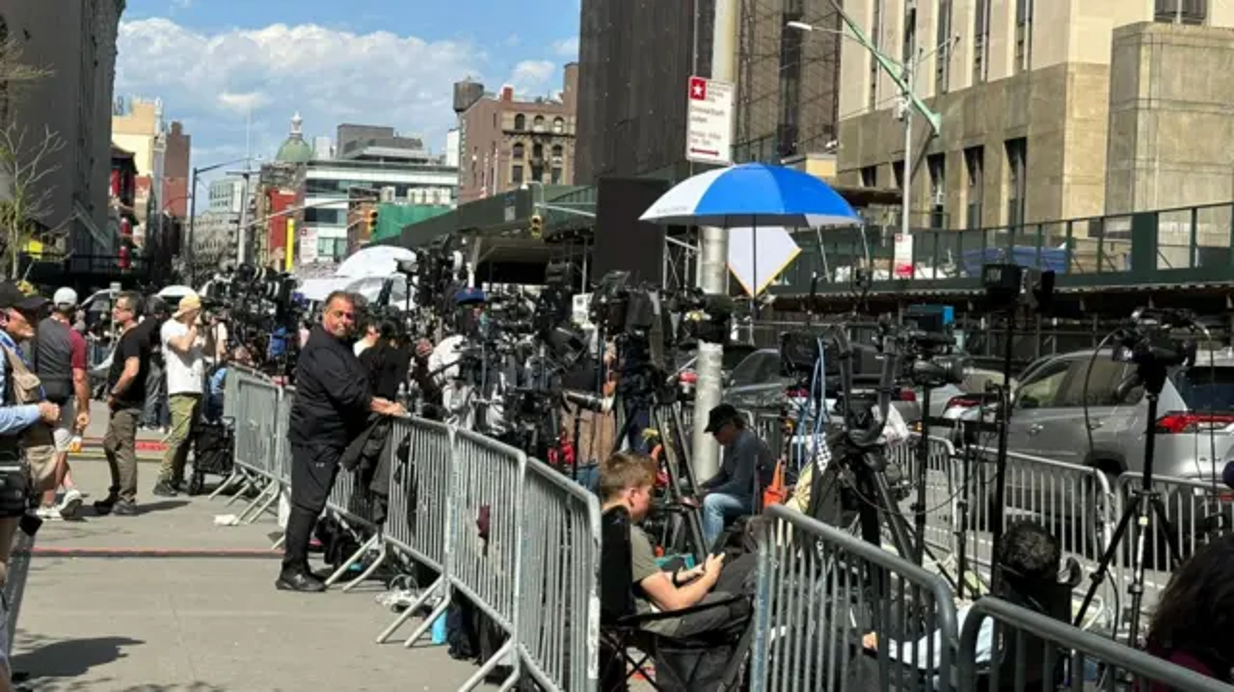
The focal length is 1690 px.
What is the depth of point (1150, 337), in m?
7.625
